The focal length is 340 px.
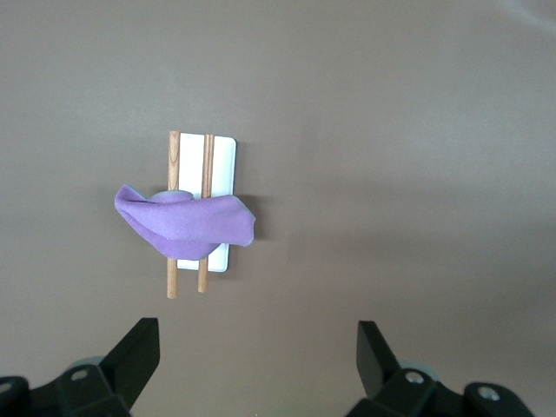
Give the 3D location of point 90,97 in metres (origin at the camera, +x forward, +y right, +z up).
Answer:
(0.566, -0.322, 0.194)

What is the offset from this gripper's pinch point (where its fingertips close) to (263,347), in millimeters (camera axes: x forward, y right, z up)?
(483, -23, -198)

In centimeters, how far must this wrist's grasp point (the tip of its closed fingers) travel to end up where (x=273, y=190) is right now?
44.3

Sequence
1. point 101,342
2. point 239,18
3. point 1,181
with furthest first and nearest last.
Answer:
point 101,342 > point 1,181 > point 239,18

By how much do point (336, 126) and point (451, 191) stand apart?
0.237 m

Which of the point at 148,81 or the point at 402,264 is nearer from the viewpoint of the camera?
the point at 148,81

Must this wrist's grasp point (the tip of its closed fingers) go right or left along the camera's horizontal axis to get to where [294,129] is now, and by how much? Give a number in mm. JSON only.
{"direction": "right", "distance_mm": 33}

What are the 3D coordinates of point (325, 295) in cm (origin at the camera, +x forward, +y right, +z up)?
(63.0, 8.3, -15.6)

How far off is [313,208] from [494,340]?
1.442 feet

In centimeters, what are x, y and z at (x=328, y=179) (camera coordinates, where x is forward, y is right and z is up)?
(59.3, 8.4, 5.8)

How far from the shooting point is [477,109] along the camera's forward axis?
573 millimetres

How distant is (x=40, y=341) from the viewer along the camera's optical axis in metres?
0.643

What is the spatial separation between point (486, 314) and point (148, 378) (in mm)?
684

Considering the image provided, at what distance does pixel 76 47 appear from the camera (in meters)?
0.553

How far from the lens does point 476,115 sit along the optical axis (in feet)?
1.884

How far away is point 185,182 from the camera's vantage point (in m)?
0.589

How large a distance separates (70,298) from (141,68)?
440mm

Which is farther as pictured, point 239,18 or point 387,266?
point 387,266

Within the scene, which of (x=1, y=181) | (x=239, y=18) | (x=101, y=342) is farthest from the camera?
(x=101, y=342)

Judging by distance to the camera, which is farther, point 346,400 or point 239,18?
point 346,400

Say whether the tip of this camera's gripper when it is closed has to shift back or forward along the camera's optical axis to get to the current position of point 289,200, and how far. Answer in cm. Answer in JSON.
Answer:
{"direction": "forward", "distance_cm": 43.5}

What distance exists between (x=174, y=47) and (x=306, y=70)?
22.2 centimetres

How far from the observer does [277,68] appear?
1.838 feet

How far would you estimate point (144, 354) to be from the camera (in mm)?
135

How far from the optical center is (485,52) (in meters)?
0.557

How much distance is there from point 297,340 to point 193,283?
0.227 metres

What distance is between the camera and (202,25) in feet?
1.799
